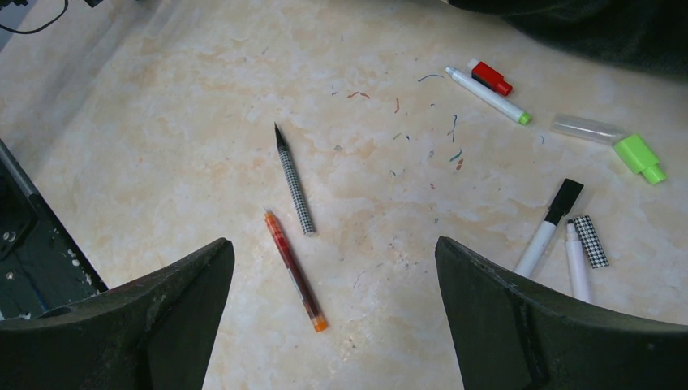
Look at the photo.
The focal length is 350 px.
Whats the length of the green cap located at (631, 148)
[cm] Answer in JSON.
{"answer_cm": 3.4}
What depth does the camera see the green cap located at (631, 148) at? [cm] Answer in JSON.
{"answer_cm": 23.5}
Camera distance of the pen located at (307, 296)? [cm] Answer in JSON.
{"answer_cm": 29.3}
